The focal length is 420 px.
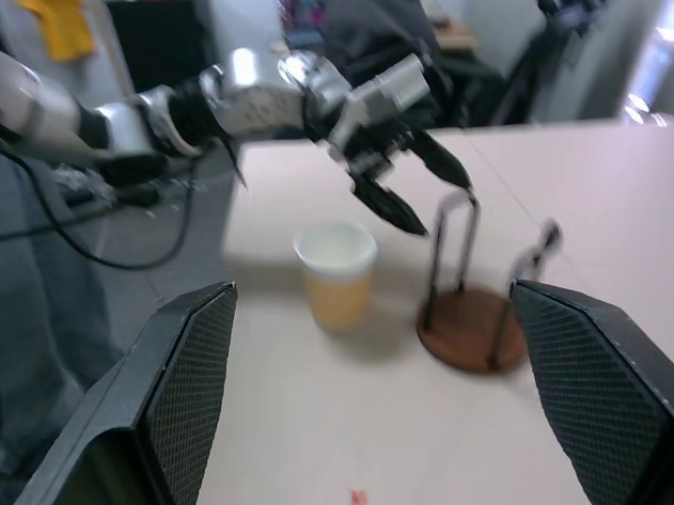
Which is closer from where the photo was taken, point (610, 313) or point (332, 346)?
point (610, 313)

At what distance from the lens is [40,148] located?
0.350m

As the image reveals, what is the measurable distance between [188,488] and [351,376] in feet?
0.999

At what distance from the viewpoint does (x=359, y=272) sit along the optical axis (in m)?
0.358

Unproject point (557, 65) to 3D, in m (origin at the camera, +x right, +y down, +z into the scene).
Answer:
(0.483, -0.410, 0.938)

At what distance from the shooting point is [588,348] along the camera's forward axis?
7.6 cm

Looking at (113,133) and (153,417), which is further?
(113,133)

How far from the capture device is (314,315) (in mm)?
413

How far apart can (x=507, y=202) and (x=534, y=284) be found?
0.500 m

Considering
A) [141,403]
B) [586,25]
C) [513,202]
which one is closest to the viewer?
[141,403]

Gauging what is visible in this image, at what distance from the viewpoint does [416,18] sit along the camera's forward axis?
1.033 meters

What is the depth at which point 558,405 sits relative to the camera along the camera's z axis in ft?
0.279

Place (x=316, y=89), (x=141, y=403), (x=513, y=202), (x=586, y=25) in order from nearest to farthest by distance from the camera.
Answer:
(x=141, y=403), (x=316, y=89), (x=513, y=202), (x=586, y=25)

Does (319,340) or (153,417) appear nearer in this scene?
(153,417)

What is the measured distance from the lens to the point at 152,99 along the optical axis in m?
0.400

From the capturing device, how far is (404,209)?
1.240ft

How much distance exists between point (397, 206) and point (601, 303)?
0.989 ft

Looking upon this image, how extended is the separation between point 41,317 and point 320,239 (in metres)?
0.732

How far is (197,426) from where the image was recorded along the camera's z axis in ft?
0.244

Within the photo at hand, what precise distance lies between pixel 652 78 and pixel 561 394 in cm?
126.4

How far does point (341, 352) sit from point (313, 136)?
20.2 centimetres

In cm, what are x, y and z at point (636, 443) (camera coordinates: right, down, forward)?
(4.5, 2.9, 6.4)

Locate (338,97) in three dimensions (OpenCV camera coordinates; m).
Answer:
(0.001, -0.135, 0.373)
